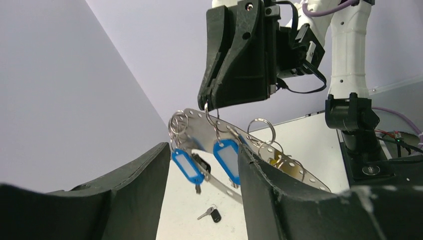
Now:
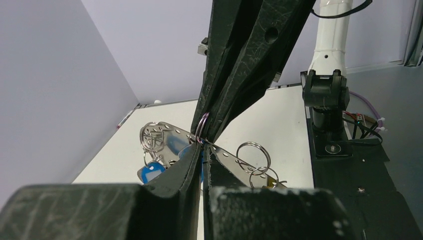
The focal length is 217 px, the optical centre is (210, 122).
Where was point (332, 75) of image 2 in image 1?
[349, 98]
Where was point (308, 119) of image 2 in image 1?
[341, 143]
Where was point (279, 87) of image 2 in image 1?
[309, 115]
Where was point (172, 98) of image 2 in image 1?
hidden
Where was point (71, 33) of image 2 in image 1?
[122, 92]
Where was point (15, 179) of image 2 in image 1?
hidden
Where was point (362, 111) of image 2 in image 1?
[401, 128]
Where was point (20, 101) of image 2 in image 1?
[85, 152]
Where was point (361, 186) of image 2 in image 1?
hidden
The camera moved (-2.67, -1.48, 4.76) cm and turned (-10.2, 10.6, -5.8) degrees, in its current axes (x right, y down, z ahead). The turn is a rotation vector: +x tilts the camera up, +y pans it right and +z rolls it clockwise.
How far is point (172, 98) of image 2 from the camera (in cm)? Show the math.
In image 1: hidden, so can't triangulate
Depth by eye ≈ 99.0 cm
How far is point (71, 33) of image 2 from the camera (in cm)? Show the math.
In image 1: (122, 92)
Lens distortion: small
Without the rotation = (122, 92) rotated by (10.2, -10.6, 5.8) degrees = (71, 33)
Parallax in x = 71 − 71 = 0 px, too small to triangulate
Depth by eye ≈ 76.2 cm
